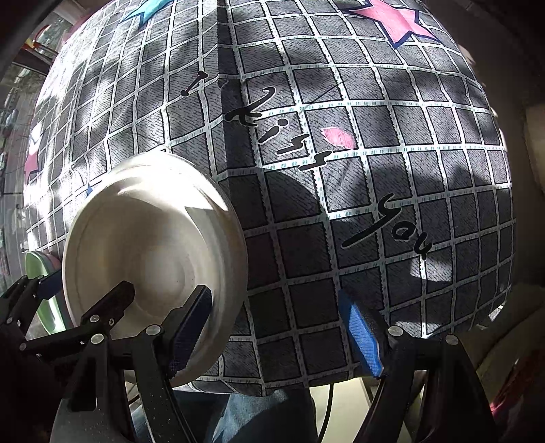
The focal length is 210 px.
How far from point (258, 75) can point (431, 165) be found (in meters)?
0.180

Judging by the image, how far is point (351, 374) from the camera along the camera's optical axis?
0.516 feet

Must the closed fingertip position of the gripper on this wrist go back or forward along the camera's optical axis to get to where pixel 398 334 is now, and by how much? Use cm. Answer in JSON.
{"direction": "back", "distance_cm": 6.2}

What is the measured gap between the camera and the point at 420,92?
0.449 feet

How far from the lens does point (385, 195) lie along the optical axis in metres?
0.156

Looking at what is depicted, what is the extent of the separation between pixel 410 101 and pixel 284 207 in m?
0.167

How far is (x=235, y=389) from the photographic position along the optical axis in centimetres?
17.0

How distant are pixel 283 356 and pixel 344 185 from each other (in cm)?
15.6

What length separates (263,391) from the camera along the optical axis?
162 mm

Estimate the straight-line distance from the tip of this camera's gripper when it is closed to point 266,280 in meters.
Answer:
0.038

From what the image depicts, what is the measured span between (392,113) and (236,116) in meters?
0.140

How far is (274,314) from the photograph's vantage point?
168mm

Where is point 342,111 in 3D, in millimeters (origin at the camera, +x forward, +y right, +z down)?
(150, 60, -102)

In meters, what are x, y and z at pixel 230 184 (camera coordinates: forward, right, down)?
(0.153, -0.031, -0.036)

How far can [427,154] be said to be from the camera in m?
0.147

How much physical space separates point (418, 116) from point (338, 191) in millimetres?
120

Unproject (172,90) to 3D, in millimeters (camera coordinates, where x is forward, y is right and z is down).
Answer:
(160, -100, -143)

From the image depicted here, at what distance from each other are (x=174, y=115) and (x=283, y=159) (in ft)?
0.371

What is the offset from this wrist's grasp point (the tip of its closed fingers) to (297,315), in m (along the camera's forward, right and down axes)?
(0.039, 0.021, 0.033)

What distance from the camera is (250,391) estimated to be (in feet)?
0.544

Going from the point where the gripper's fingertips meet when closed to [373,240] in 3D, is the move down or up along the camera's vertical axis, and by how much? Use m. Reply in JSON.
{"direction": "up", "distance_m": 0.029}

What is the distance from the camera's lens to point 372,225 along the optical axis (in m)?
0.158
